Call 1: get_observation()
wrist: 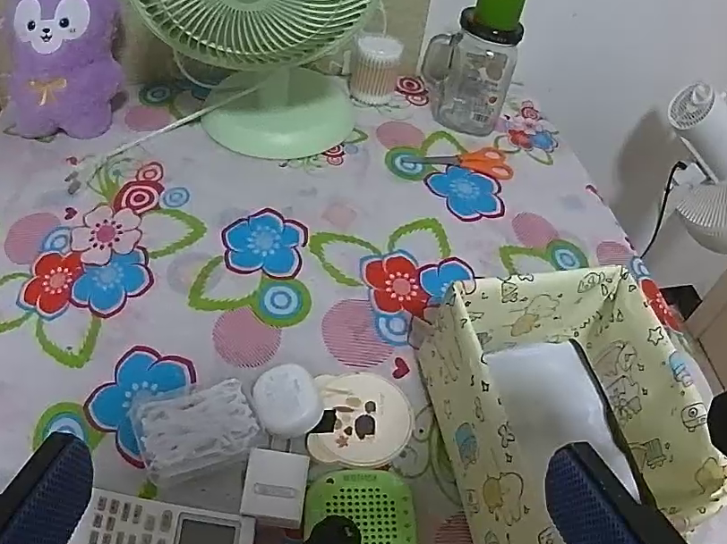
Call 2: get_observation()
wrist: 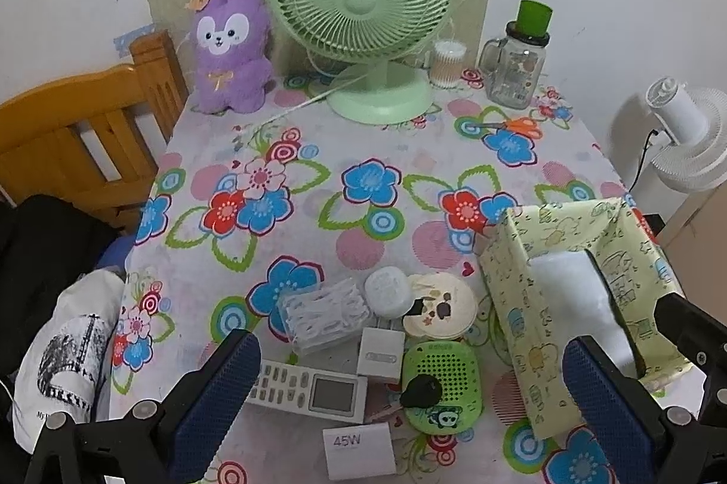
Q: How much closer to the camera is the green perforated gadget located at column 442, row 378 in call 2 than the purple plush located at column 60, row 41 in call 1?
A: 17.3 cm
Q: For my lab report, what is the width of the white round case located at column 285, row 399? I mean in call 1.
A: 4.7 cm
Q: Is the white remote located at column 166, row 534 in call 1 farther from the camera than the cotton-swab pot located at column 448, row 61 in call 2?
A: no
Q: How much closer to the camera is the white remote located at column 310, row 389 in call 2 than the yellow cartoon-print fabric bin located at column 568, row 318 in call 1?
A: 10.7 cm
